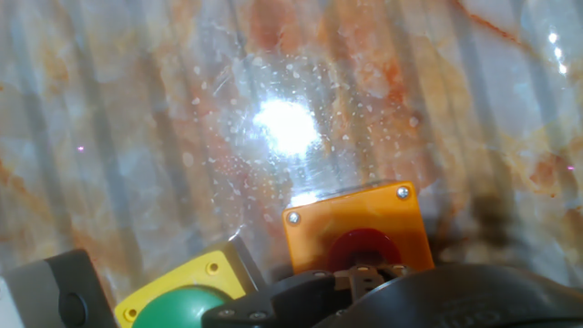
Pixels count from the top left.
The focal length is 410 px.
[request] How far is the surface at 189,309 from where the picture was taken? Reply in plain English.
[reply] From the viewpoint of this photo, the surface at 189,309 is 21.3 centimetres away.
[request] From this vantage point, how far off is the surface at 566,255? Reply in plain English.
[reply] The surface at 566,255 lies at roughly 29.9 centimetres from the camera.
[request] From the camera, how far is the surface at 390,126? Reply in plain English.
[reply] Seen from the camera, the surface at 390,126 lies at a depth of 30.1 centimetres.
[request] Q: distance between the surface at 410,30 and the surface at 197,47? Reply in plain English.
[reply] The actual distance between the surface at 410,30 and the surface at 197,47 is close to 15.7 centimetres.
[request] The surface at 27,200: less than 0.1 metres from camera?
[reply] Nope.
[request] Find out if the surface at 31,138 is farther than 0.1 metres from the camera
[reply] Yep.
